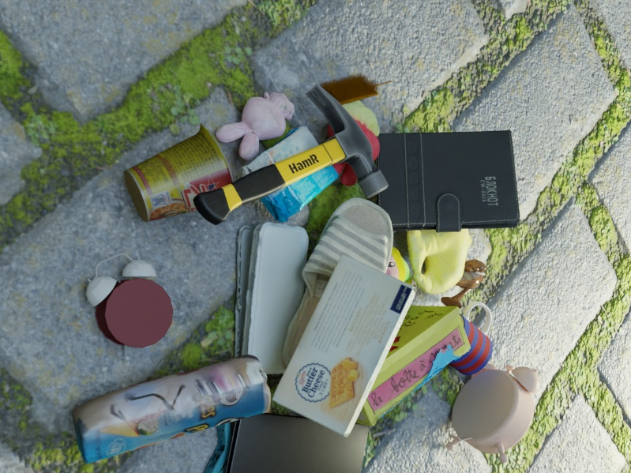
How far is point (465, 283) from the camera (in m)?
1.189
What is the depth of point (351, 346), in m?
0.901
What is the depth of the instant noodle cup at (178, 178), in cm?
89.7
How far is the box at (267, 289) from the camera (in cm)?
99.2
